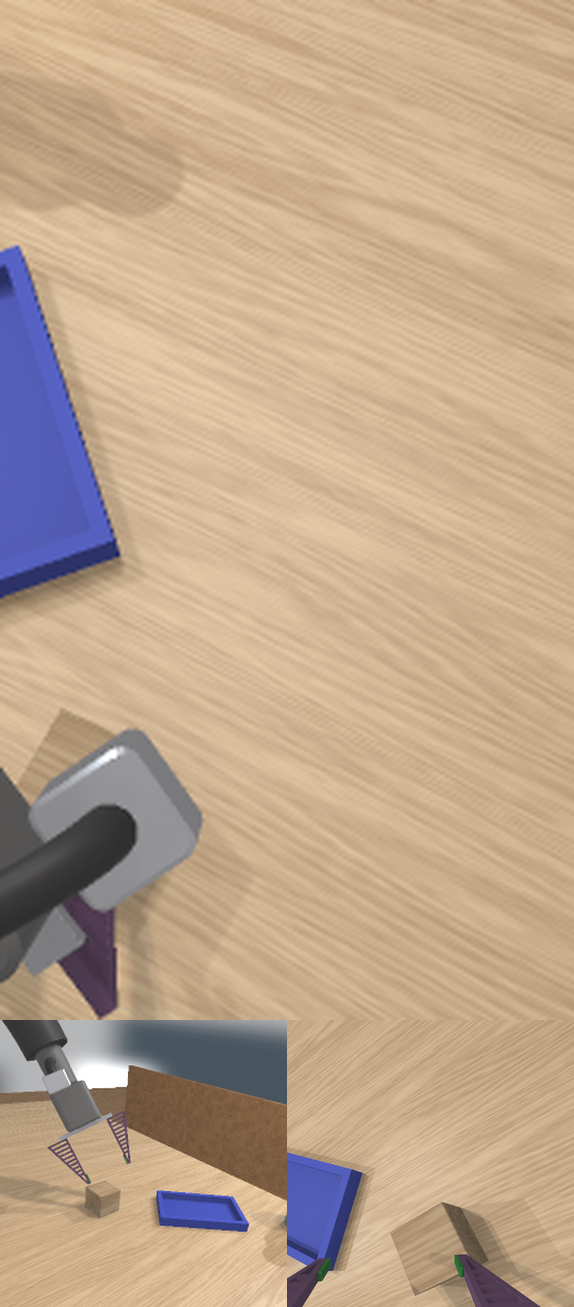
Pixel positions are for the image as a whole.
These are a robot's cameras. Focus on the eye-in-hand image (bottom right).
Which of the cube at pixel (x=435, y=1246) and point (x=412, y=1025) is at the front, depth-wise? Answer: cube at pixel (x=435, y=1246)
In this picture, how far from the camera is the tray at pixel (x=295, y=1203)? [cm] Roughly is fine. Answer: 27
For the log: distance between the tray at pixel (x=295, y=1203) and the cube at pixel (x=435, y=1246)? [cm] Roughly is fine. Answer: 17
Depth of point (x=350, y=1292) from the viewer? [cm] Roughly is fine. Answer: 22
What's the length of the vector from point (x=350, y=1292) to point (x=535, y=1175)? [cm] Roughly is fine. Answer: 17
